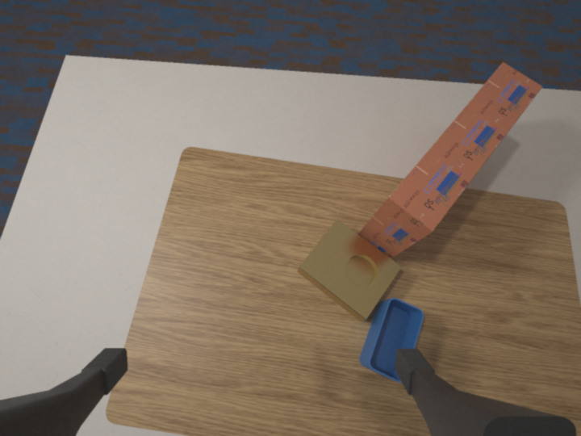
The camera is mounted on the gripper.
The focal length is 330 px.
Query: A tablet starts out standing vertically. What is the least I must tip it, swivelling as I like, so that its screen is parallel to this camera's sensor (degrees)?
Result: 70 degrees
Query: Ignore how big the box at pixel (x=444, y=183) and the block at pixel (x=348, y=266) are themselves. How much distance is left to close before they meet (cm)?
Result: 0.6 centimeters
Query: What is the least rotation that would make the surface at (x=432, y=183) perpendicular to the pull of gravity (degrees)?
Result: 0 degrees
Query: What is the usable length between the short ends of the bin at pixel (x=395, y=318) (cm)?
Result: 7.8 centimeters
